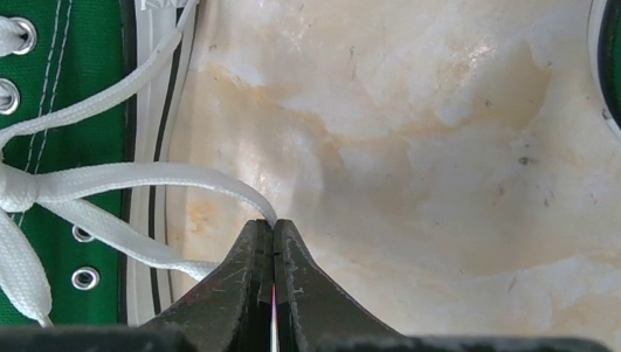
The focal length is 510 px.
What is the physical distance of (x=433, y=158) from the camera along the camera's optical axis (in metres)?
0.140

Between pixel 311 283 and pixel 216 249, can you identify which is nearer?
pixel 311 283

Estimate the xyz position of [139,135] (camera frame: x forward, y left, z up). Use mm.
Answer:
(158, 54, 13)

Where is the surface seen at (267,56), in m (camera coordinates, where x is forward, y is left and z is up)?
(0.155, 0.013, 0.037)

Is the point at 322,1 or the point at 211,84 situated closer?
the point at 322,1

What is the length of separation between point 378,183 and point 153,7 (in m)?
0.083

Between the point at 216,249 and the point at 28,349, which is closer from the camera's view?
the point at 28,349

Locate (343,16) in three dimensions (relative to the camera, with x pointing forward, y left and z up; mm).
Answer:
(140, -9, 44)

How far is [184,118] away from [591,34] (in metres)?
0.125

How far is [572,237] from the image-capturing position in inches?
5.08

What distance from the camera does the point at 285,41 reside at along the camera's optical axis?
0.150m

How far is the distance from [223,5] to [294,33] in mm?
26

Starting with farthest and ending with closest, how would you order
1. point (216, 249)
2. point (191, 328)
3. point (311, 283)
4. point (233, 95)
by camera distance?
point (216, 249) → point (233, 95) → point (311, 283) → point (191, 328)

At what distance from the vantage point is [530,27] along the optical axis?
120 millimetres

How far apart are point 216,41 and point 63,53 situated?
0.155ft

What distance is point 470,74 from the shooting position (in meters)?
0.129

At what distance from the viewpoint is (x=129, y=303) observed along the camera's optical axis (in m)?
0.177

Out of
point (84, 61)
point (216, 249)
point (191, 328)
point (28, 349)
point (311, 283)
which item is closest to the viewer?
point (28, 349)

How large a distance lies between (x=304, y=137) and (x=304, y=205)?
22 mm

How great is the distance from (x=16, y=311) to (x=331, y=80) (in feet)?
0.376

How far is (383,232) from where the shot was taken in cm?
15.3

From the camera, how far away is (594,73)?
11.7 cm

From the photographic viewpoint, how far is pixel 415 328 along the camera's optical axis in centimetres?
15.7
